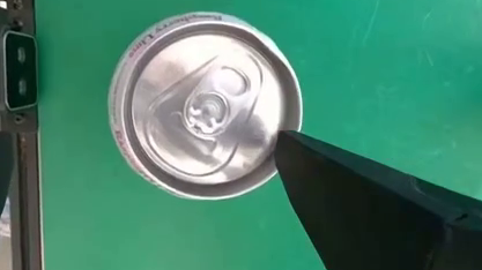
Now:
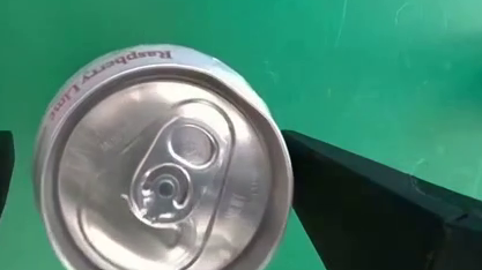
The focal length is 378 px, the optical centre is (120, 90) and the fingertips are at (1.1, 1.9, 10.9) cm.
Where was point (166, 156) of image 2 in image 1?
[212, 87]
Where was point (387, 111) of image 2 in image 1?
[405, 104]
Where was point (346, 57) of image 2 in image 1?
[371, 51]
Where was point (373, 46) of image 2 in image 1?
[399, 44]
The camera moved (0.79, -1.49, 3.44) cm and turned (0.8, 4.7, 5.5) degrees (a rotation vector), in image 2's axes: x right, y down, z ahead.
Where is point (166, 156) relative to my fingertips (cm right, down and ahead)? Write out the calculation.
Match in image 1: (212, 87)
Lens distortion: small
Without the rotation = (212, 87) rotated by (-0.8, -4.7, -5.5) degrees = (179, 85)
Shift in y = 85 - 156 = -71 px
Pixels from centre = 85 - 90 = -5 px
Depth = (focal length * move down - pixels from centre * move ahead) / shift = (378 * (-1.49) - (-5) * 3.44) / (-71) = (-563.22 - (-17.2)) / (-71) = -546.02 / (-71) = 7.7 cm
Right of the camera = (x - centre x) * depth / focal length = (166 - 120) * 7.7 / 378 = 0.9 cm
Down from the camera = (y - centre y) * depth / focal length = (156 - 90) * 7.7 / 378 = 1.3 cm
From the fingertips = (right, down, depth) - fingertips = (0.9, 1.3, 7.7) - (1.1, 1.9, 10.9) = (-0.2, -0.6, -3.2) cm
Is that point where the fingertips would close? maybe
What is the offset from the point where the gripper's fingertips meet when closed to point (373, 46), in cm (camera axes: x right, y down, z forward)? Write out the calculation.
Match in image 1: (399, 44)
Lens distortion: small
Without the rotation = (399, 44) rotated by (-0.8, -4.7, -5.5) degrees = (348, 28)
Shift in x = 348 - 373 = -25 px
Pixels from centre = 348 - 120 = 228 px
Depth = (focal length * move right - pixels from centre * move ahead) / shift = (378 * 0.79 - 228 * 3.44) / (-25) = (298.62 - 784.32) / (-25) = -485.7 / (-25) = 19.4 cm
Right of the camera ~ 13.2 cm
Down from the camera ~ -2.3 cm
From the fingertips = (right, down, depth) - fingertips = (13.2, -2.3, 19.4) - (1.1, 1.9, 10.9) = (12.1, -4.2, 8.5) cm
Is that point where the fingertips would close? no
